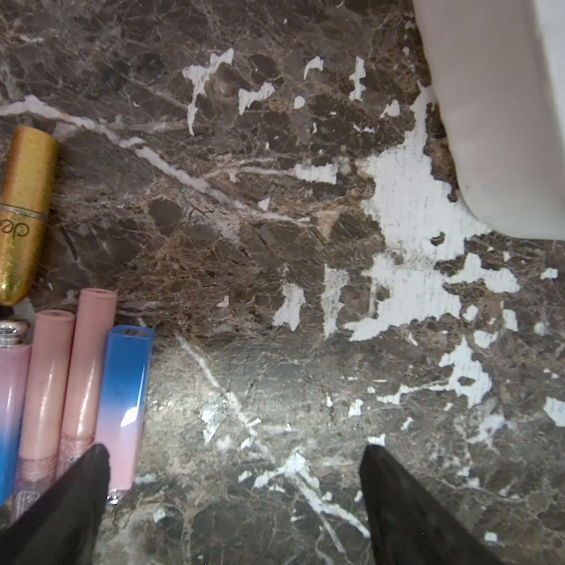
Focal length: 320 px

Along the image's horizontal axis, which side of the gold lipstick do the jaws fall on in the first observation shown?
right
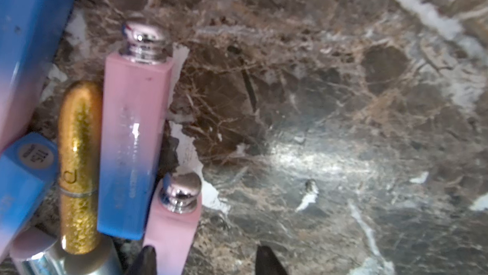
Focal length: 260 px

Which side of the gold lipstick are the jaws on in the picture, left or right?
right
